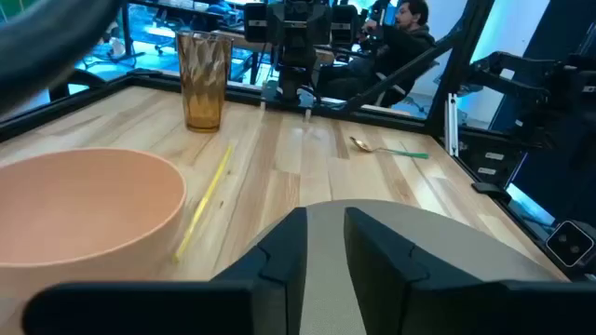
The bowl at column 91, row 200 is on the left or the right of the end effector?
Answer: Left, that's it.
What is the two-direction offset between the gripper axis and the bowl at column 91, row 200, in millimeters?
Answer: To line the gripper up with the bowl at column 91, row 200 in its own frame, it should move 212 millimeters to the left and 70 millimeters down.
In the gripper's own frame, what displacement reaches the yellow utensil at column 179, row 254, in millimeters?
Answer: Move 129 millimeters to the left, 121 millimeters down and 150 millimeters forward.
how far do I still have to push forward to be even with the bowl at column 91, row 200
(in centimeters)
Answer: It's 16.4 centimeters.
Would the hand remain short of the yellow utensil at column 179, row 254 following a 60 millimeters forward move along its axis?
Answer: Yep
